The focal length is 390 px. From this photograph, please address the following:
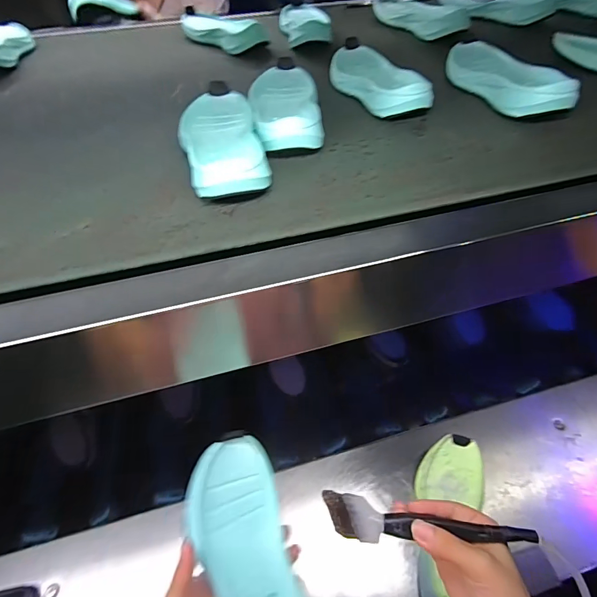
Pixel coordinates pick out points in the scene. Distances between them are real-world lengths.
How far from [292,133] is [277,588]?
1.394 ft

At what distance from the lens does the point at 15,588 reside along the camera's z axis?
0.526 meters

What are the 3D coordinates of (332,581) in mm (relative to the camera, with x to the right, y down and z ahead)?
(59, 479, 665)

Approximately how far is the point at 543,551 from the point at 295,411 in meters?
0.439

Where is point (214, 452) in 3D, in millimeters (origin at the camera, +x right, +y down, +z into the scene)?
(-79, 146, 376)

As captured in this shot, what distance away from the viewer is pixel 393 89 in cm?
46.0

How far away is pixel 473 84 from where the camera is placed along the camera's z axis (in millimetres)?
509

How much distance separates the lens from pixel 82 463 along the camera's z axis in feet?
2.223

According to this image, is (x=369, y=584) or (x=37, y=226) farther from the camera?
(x=369, y=584)

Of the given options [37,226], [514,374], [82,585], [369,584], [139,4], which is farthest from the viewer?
[139,4]

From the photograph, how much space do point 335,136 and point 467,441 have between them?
1.533ft

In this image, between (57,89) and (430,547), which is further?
(57,89)

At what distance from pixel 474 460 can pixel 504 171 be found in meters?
0.412

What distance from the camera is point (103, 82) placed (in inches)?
22.55

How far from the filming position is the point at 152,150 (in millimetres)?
442

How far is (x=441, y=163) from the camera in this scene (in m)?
0.402

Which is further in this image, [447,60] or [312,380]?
[312,380]

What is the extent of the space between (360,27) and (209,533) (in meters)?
0.861

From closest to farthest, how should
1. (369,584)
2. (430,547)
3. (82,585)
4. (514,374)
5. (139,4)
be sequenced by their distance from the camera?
(430,547)
(82,585)
(369,584)
(514,374)
(139,4)

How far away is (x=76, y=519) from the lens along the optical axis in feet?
2.161

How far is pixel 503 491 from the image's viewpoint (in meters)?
0.568

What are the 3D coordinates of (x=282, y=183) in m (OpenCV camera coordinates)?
(-0.016, -0.114, 0.388)

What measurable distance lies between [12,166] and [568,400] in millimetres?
863
